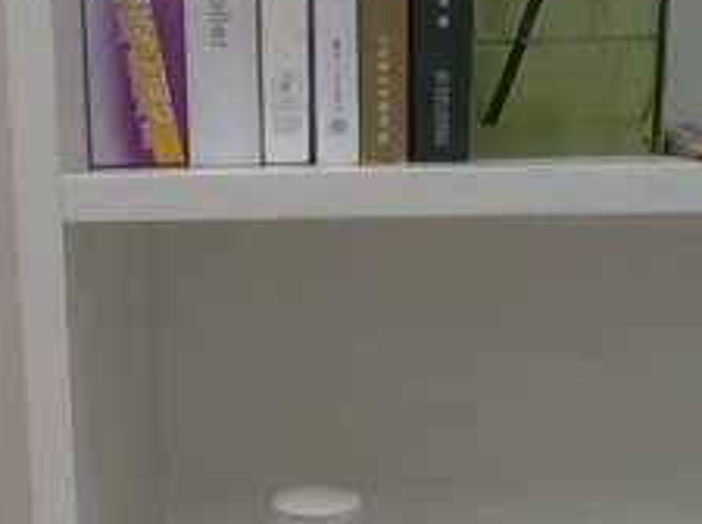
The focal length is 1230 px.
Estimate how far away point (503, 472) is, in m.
0.72
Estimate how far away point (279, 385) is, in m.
0.72
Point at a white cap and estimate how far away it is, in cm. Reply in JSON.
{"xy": [313, 522], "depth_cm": 51.6}
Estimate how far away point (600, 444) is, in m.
0.72
